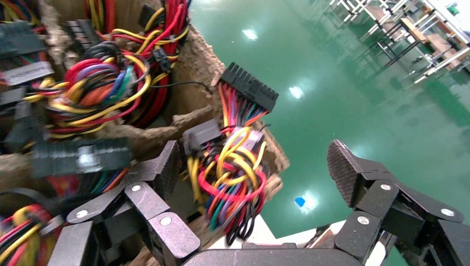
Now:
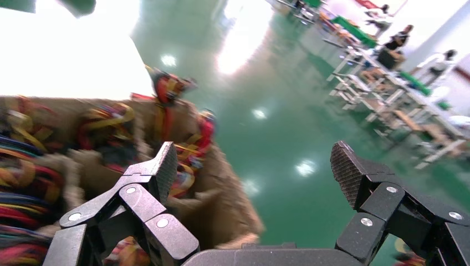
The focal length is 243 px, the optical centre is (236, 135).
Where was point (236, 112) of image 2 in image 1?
[224, 29]
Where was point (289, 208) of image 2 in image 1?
[287, 131]
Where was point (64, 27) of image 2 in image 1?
out of view
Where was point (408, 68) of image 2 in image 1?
out of view
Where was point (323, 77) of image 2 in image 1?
out of view
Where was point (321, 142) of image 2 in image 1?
[319, 59]
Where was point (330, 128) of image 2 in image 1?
[329, 43]
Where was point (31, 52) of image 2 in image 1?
out of view
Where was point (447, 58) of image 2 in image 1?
out of view
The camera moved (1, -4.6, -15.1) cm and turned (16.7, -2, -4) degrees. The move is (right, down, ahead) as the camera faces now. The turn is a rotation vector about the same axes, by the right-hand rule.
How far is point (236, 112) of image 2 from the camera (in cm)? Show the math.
Same point in image 1: (224, 29)
Lens distortion: small
With the camera's turn undone = (224, 29) rotated by (-16.7, 2, 4) degrees = (238, 105)
Disparity in y = 105 - 112 = -7 px, too small to triangulate
Depth ~ 207.2 cm
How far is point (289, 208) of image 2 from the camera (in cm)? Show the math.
Same point in image 1: (287, 131)
Lens distortion: small
With the camera's turn undone = (287, 131) rotated by (-16.7, 2, 4) degrees = (296, 208)
Disparity in x = 296 - 289 = 7 px, too small to triangulate
Depth ~ 163.3 cm
